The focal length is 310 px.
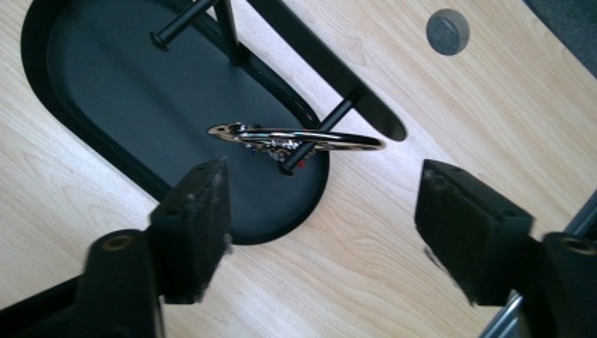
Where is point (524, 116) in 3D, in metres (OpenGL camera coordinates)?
(0.255, 0.059, -0.342)

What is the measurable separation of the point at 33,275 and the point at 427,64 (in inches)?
17.58

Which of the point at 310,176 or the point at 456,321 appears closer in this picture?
the point at 310,176

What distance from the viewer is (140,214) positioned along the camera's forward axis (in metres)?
0.298

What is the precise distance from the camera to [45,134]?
286 millimetres

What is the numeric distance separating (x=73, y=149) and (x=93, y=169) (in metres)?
0.026

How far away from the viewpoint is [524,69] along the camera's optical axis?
0.341 metres

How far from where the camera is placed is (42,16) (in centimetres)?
27.1

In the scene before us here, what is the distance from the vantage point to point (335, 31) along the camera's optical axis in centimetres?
31.6

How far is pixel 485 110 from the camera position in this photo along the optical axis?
336 mm

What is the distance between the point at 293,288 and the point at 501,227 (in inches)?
11.00

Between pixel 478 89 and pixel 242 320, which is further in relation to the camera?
pixel 478 89

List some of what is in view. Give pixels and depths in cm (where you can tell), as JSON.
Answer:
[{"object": "grey round plug", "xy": [448, 30], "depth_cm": 32.9}, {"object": "metal key ring", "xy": [303, 140]}]

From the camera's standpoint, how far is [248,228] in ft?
1.010

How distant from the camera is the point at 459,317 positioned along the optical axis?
340 mm

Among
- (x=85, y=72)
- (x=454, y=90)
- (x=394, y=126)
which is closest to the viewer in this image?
(x=394, y=126)

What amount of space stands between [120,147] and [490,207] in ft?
1.022

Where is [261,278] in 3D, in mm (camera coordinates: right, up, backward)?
(-38, -112, -313)
